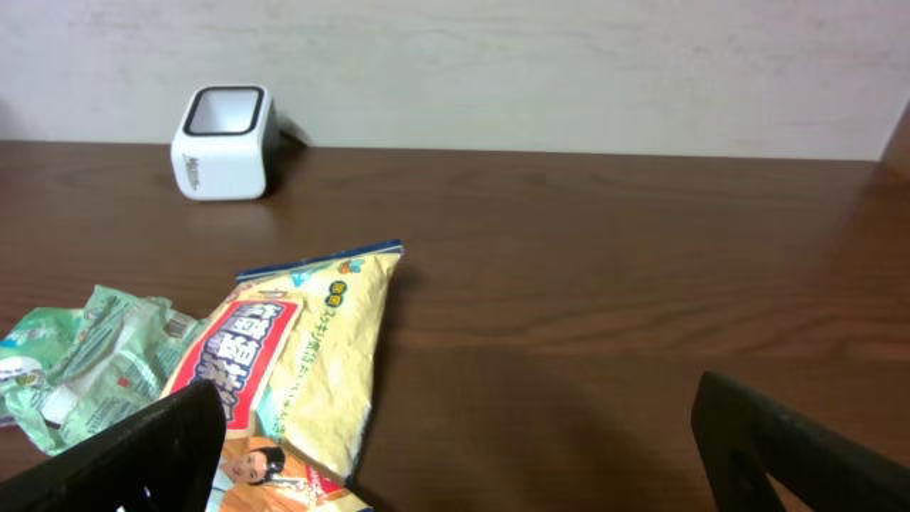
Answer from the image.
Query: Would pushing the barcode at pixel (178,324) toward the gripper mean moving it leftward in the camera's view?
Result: No
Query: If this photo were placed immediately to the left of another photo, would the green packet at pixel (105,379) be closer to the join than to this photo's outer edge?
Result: No
